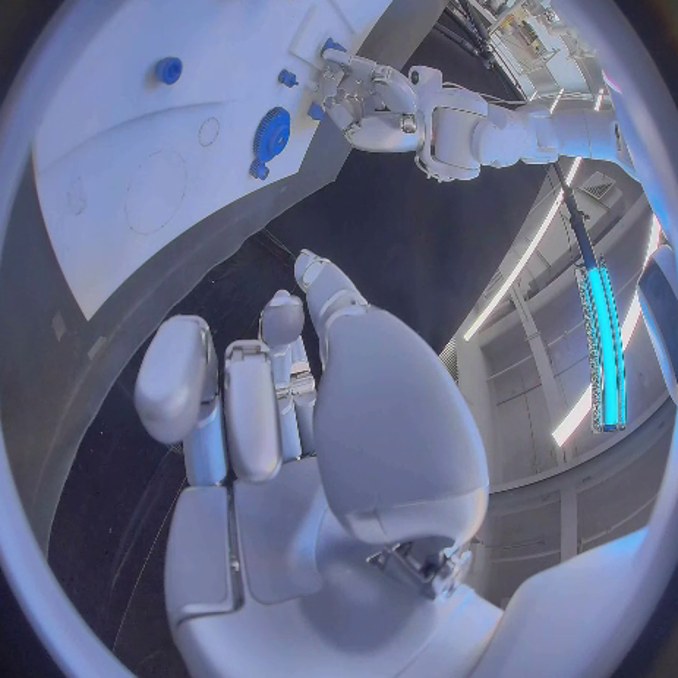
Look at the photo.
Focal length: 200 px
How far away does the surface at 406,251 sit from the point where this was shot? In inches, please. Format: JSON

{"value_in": 38.5}

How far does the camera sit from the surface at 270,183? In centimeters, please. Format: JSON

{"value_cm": 28.6}

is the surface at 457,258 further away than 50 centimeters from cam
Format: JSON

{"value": true}

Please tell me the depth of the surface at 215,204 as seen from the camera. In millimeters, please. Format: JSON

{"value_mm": 189}

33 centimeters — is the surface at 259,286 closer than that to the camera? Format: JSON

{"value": false}

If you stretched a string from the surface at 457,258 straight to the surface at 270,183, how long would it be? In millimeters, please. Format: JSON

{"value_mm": 1088}

